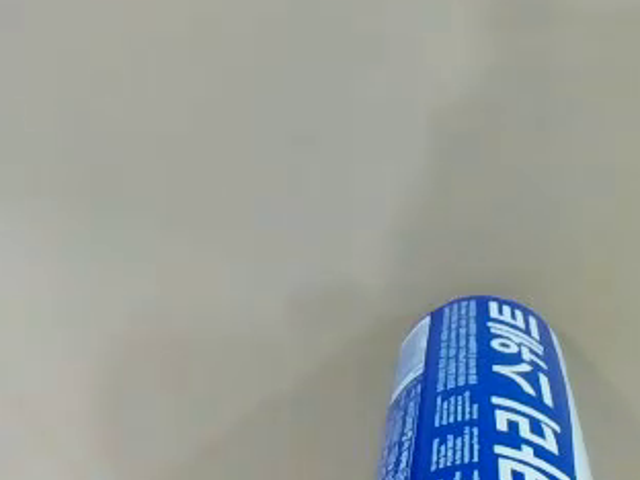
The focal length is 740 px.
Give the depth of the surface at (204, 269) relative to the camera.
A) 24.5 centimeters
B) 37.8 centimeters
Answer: A
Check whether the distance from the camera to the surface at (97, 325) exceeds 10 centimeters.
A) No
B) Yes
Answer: B
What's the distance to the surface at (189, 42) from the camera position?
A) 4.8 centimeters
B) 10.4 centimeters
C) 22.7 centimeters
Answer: C
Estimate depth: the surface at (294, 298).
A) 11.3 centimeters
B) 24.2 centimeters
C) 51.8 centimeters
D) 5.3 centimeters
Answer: B
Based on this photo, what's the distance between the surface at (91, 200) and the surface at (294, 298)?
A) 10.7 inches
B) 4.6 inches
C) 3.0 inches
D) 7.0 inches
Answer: C
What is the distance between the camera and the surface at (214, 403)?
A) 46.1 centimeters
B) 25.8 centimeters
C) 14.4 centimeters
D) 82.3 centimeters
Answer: B
